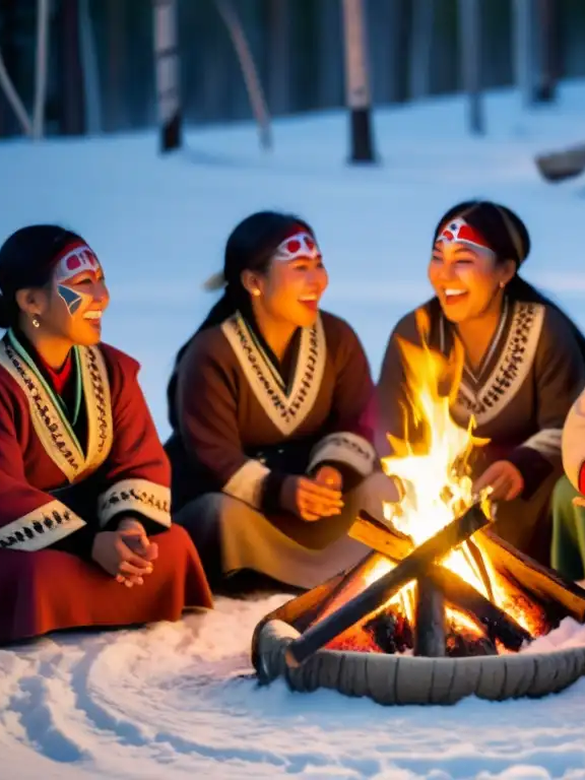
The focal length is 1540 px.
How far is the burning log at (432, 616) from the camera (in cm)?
384.8
